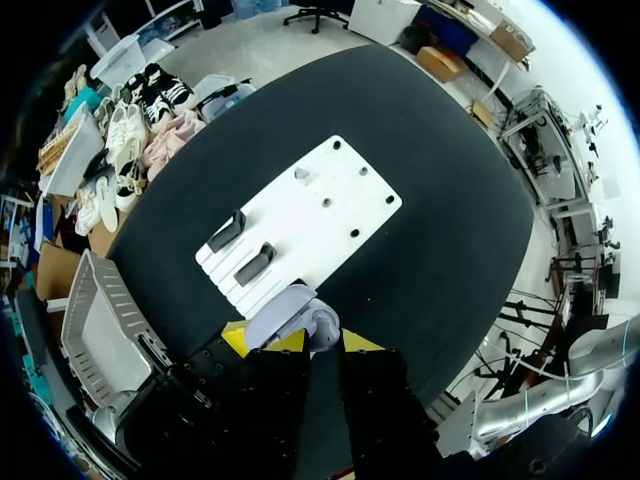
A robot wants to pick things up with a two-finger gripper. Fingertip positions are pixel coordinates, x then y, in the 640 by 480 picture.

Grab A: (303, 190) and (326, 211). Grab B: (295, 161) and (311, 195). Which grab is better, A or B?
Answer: B

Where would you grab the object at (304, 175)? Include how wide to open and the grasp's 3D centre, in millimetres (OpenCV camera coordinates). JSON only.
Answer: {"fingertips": [[290, 170], [312, 188]], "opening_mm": 45, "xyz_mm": [-34, -104, 293]}

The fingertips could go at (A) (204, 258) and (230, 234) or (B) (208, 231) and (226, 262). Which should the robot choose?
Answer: B

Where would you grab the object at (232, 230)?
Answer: [[222, 223], [240, 244]]

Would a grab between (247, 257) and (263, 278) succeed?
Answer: Yes

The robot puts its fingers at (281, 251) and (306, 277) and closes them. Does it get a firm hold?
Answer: No

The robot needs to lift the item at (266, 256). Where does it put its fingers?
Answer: [[247, 254], [268, 276]]

